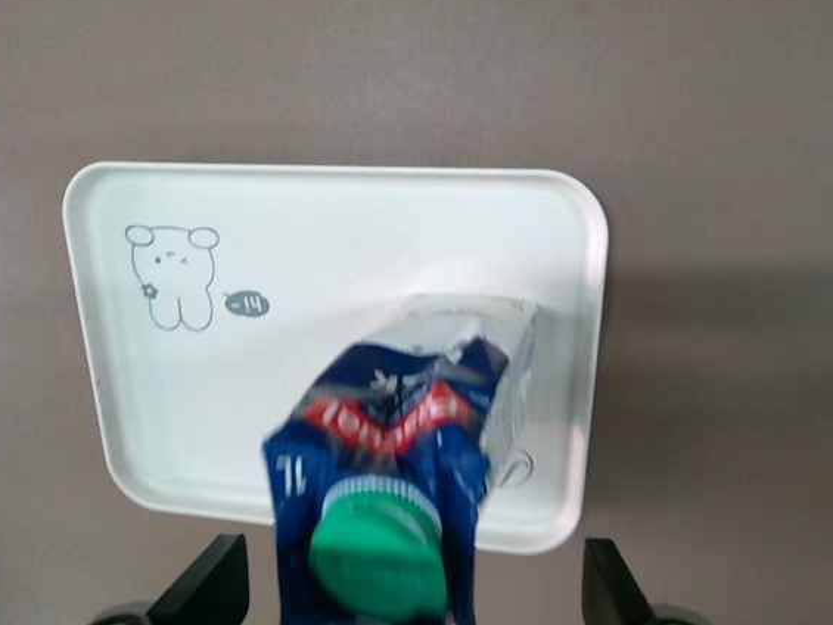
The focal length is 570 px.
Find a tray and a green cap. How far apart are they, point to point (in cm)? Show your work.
Tray: pixel (289, 258), depth ≈ 32.5 cm
Green cap: pixel (375, 557), depth ≈ 13.3 cm
Gap across the image ≈ 12.6 cm
Depth gap = 32.5 - 13.3 = 19.2 cm
Straight-line distance = sqrt(gap across the image^2 + depth gap^2) = sqrt(12.6^2 + 19.2^2) = 23.0 cm
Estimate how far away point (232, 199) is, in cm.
32.1
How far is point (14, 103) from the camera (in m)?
0.33
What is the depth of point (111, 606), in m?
0.43
